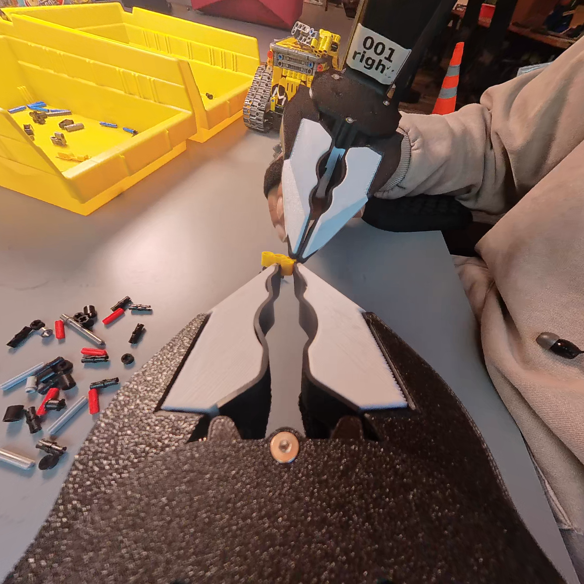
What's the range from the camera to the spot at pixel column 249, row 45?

43.3cm

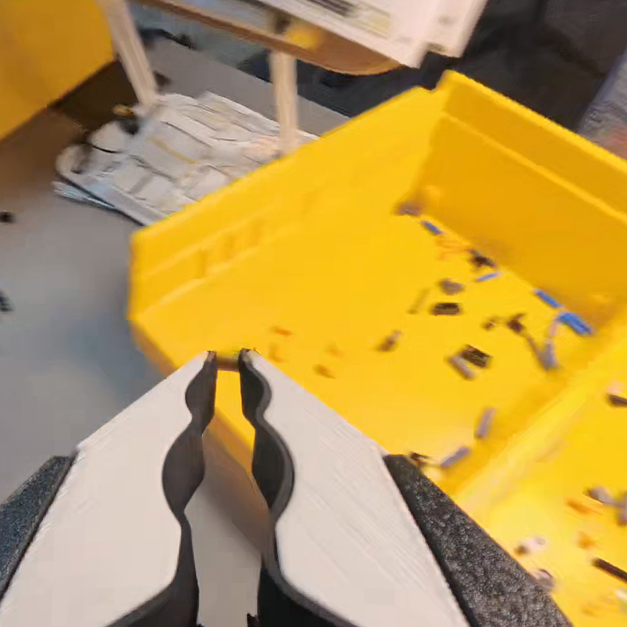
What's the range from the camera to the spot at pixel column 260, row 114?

55.5cm

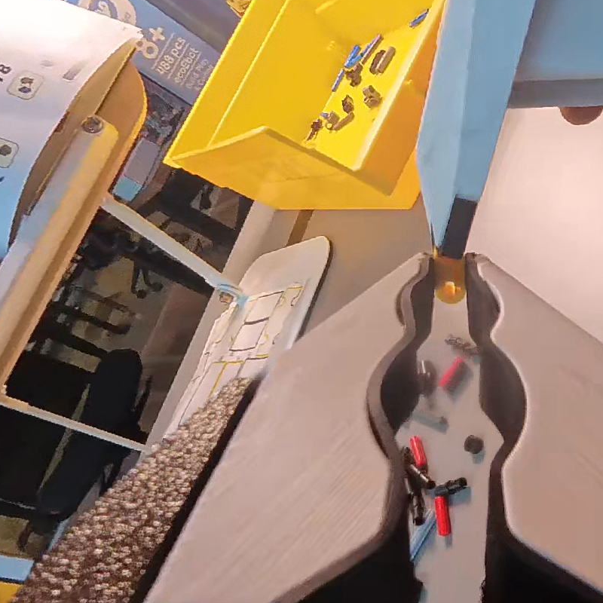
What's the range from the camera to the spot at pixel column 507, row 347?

9.8cm

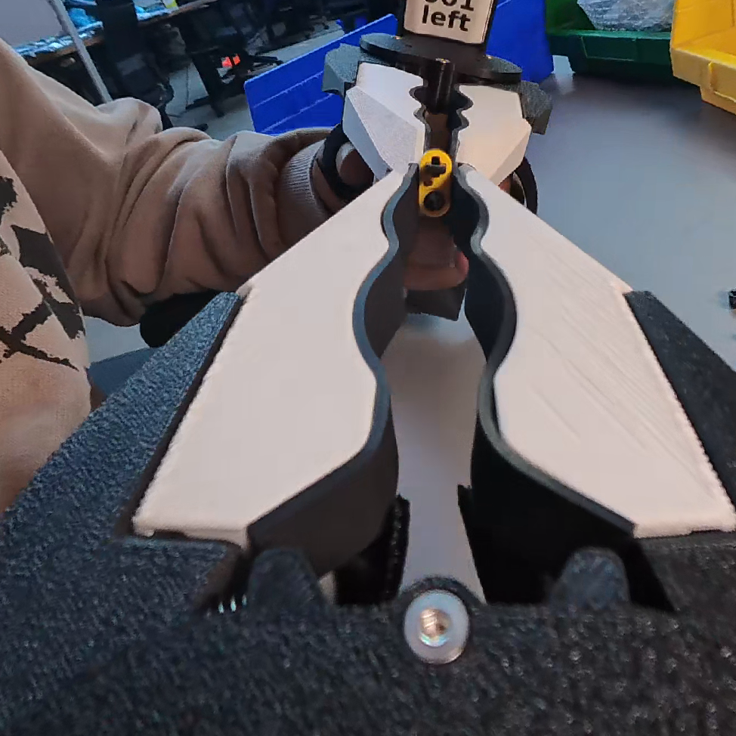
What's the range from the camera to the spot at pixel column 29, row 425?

28.5cm

